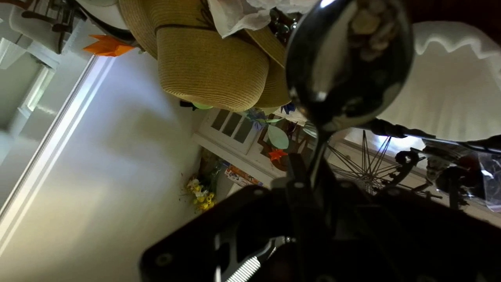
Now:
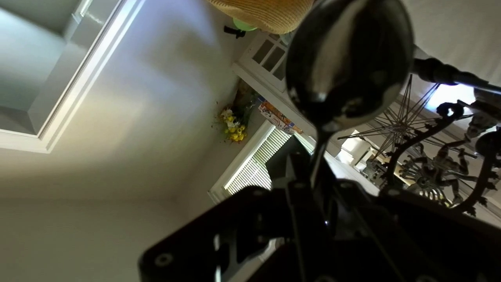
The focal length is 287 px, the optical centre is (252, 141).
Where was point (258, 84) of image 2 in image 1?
[221, 149]
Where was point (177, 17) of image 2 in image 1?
[132, 99]
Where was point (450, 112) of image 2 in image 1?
[407, 160]
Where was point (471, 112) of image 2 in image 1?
[425, 156]
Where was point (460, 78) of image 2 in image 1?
[408, 131]
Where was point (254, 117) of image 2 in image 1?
[221, 183]
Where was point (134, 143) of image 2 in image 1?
[96, 233]
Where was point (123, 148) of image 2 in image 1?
[84, 241]
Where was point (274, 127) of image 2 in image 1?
hidden
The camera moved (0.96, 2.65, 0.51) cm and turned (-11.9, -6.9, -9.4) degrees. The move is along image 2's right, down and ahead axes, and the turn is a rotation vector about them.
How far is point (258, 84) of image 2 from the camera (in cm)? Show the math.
Same point in image 1: (221, 149)
Lens distortion: small
Without the rotation = (221, 149) rotated by (11.9, 6.9, 9.4) degrees = (259, 87)
Parallax in y = 87 − 84 = 3 px, too small to triangulate
Depth ≈ 214.6 cm
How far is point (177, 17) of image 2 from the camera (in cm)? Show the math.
Same point in image 1: (132, 99)
Lens distortion: small
Without the rotation = (132, 99) rotated by (11.9, 6.9, 9.4) degrees = (178, 22)
Parallax in y = 22 − 17 = 5 px, too small to triangulate
Depth ≈ 170.4 cm
